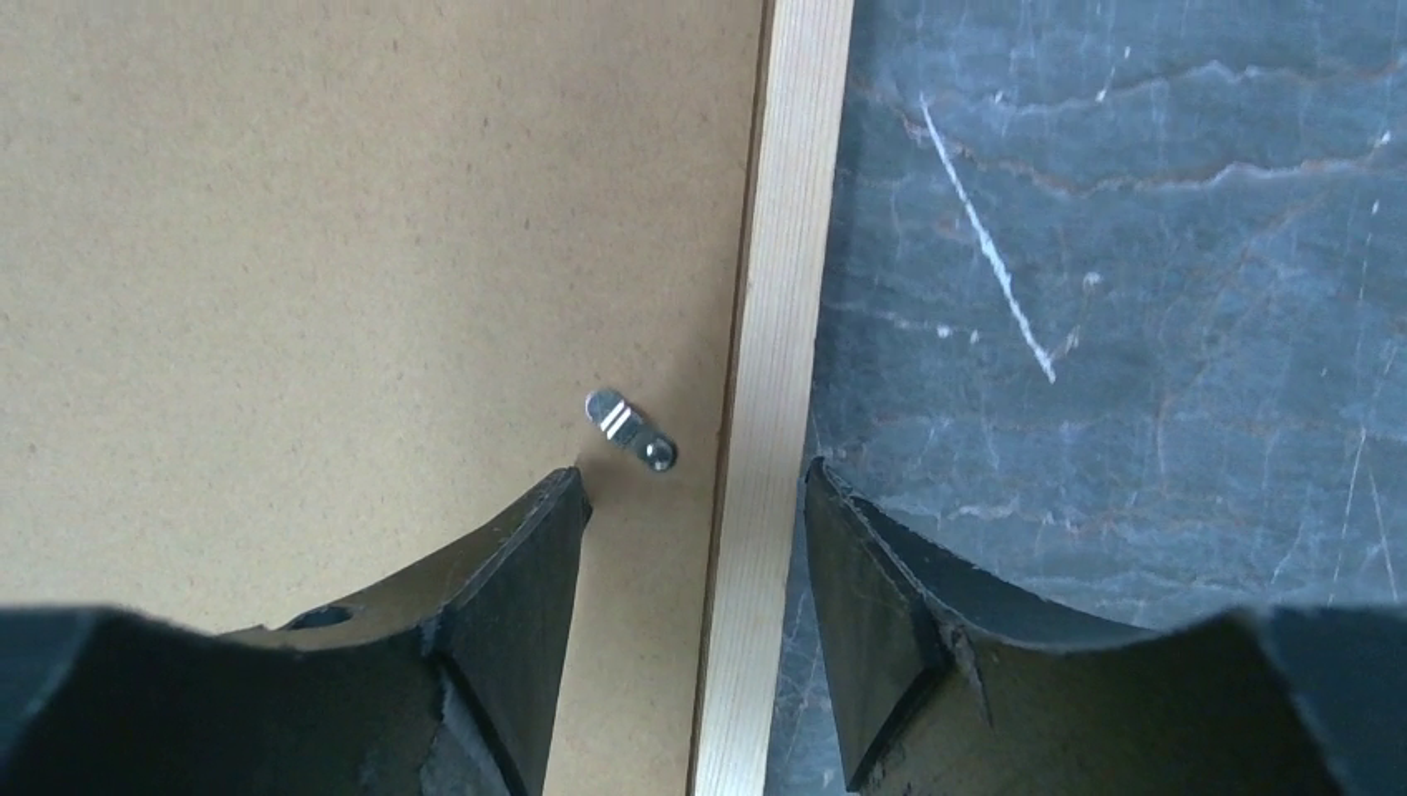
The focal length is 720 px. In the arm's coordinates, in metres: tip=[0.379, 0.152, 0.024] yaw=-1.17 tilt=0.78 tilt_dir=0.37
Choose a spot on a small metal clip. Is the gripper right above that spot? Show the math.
Small metal clip: pixel (628, 430)
Going straight down, the gripper lands at: (691, 470)
Offset right in the picture ≈ -0.014 m
Offset up in the picture ≈ 0.009 m
Picture right, in the arm's axes = (cos(yaw), sin(yaw)) = (cos(-1.17), sin(-1.17)) = (0.390, -0.921)
Picture up, in the arm's axes = (-sin(yaw), cos(yaw)) = (0.921, 0.390)
Move = offset right × picture right + offset up × picture up = -0.014 × (0.390, -0.921) + 0.009 × (0.921, 0.390) = (0.003, 0.016) m
Target = tip + move = (0.379, 0.152) + (0.003, 0.016) = (0.382, 0.168) m
Length of the move = √(0.003² + 0.016²) = 0.016 m
Lined up (within 0.02 m)? 0.016 < 0.02, so yes
